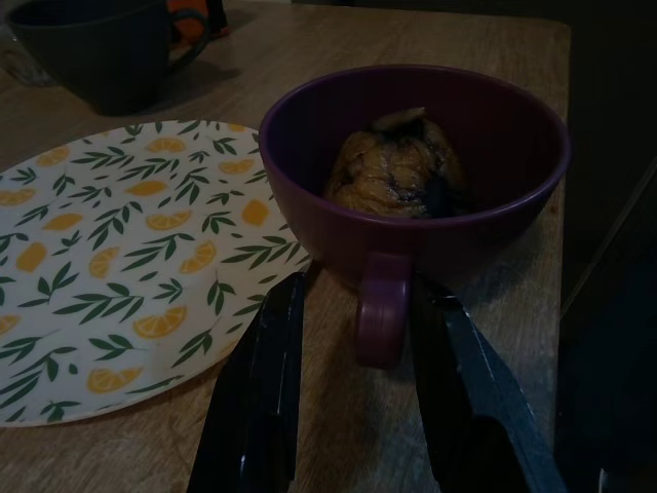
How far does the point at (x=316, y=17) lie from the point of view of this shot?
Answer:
45.6 centimetres
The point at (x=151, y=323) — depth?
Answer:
16.4 centimetres
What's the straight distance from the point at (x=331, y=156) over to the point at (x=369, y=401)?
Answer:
10.0 centimetres
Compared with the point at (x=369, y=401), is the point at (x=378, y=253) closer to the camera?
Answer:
Yep
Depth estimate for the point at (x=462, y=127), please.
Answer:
17.4 centimetres
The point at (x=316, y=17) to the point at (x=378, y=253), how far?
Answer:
42.3 centimetres
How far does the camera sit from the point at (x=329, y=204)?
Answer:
11.0 centimetres
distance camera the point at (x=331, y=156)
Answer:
18.2 centimetres
